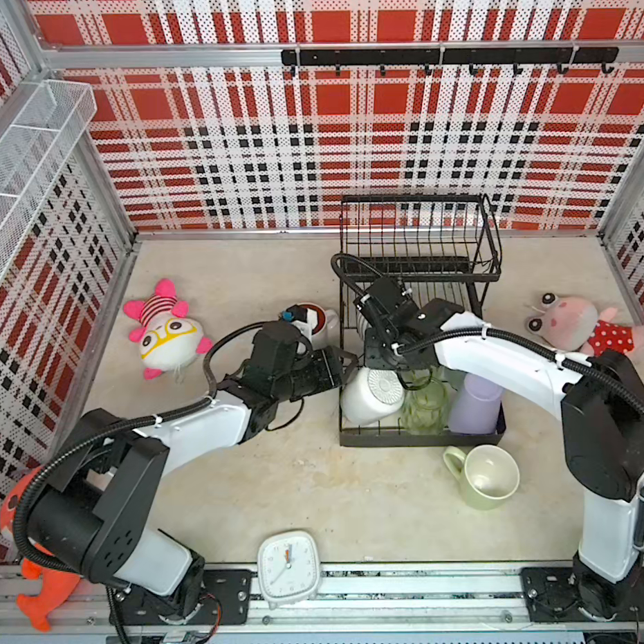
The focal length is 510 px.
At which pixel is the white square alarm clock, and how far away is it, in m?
(290, 568), 0.753 m
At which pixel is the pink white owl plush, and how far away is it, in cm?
(170, 341), 95.5 cm
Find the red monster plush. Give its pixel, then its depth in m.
(56, 587), 0.740 m
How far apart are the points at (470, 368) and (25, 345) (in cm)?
77.1
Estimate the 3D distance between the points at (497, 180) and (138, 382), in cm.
89.1
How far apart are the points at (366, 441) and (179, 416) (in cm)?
44.3
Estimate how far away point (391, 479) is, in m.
0.865
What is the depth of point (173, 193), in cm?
119.5
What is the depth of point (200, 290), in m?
1.123
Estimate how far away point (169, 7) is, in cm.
86.3
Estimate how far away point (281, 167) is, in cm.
114.9
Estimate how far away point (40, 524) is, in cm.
44.8
